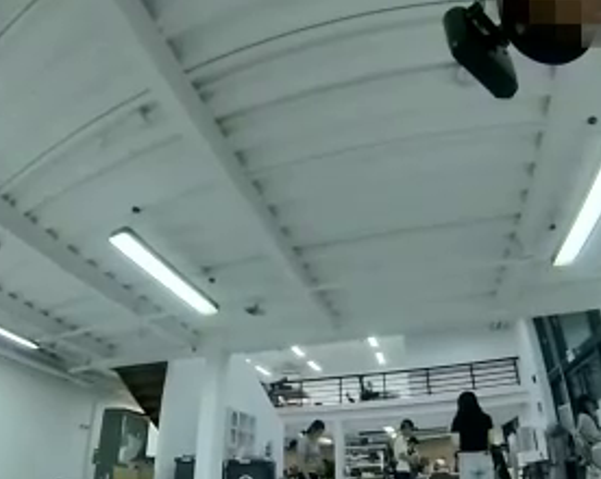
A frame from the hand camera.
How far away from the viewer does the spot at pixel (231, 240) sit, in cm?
277.2
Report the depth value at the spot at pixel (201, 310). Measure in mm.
3022
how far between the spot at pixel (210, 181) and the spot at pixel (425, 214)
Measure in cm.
157.3
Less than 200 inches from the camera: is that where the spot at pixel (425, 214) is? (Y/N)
Y.
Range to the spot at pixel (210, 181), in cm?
230.3
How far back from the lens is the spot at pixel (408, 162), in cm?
208.6
